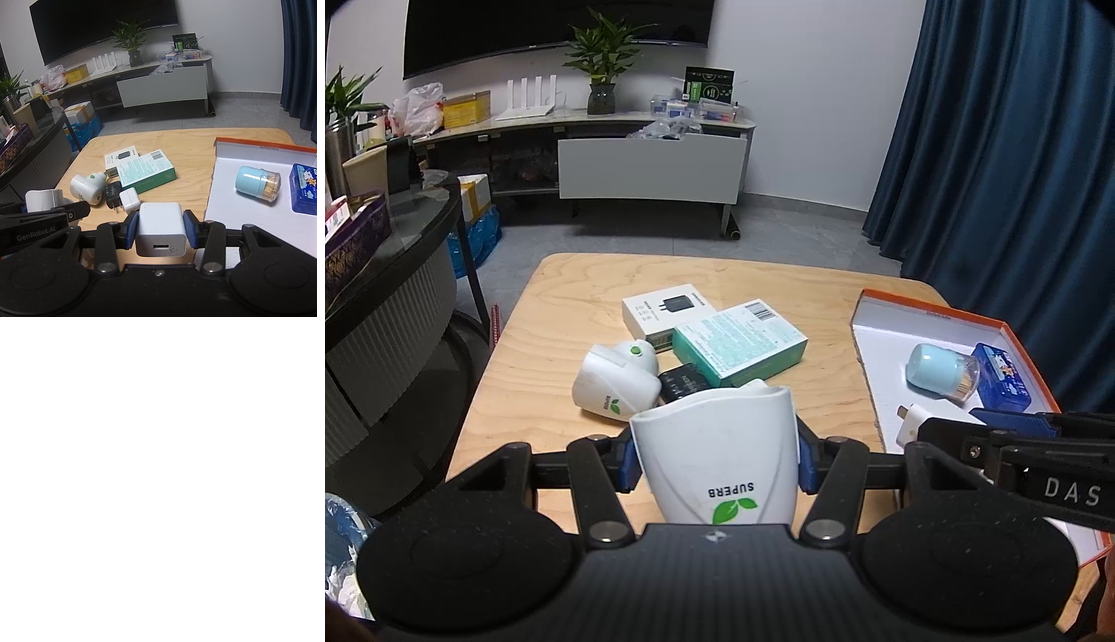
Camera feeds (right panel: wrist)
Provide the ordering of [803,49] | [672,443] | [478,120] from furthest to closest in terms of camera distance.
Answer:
[803,49] → [478,120] → [672,443]

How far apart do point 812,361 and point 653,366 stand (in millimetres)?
161

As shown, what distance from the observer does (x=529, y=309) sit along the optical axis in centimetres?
35.5

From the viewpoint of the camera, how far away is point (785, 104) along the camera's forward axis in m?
1.367

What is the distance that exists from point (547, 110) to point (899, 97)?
5.058 feet

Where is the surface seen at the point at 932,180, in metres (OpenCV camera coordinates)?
(0.870, -0.644, 1.222)

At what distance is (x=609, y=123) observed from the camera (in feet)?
3.456

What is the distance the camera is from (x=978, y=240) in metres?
1.029

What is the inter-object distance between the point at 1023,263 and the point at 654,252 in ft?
4.080

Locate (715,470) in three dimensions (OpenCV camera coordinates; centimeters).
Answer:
(-0.1, 3.8, 10.3)

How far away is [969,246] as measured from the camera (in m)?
1.061

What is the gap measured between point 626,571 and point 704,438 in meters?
0.057

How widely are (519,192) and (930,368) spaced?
4.555ft

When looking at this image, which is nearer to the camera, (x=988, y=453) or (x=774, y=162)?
(x=988, y=453)

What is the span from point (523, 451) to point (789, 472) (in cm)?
7.9

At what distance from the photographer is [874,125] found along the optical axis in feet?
4.663

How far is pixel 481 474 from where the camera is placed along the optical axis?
0.076 m

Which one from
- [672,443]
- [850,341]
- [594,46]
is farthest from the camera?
[594,46]

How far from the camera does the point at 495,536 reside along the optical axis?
51mm

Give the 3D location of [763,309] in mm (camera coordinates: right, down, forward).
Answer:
(44, -28, 354)

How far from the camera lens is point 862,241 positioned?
1.619 metres

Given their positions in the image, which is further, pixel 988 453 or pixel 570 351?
pixel 570 351

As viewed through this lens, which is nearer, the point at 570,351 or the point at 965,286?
the point at 570,351
